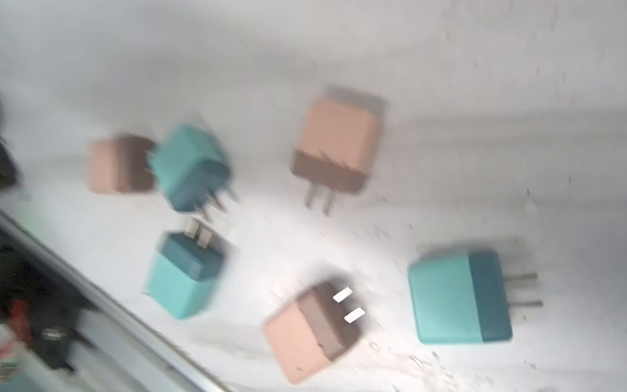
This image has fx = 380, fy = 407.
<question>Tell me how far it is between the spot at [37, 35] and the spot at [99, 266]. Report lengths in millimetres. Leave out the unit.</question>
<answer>217</answer>
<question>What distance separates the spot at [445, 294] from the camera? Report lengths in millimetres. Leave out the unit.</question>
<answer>186</answer>
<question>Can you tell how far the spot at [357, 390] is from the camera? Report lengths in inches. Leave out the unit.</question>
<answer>9.0</answer>
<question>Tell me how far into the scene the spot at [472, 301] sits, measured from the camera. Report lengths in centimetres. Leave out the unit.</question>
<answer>18.0</answer>
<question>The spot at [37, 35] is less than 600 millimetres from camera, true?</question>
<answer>Yep</answer>
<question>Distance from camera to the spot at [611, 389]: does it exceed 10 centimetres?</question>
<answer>Yep</answer>
